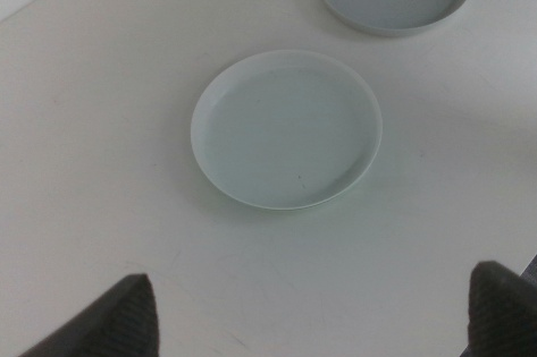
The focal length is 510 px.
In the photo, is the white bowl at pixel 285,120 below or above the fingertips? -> above
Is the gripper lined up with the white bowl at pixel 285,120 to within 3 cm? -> no
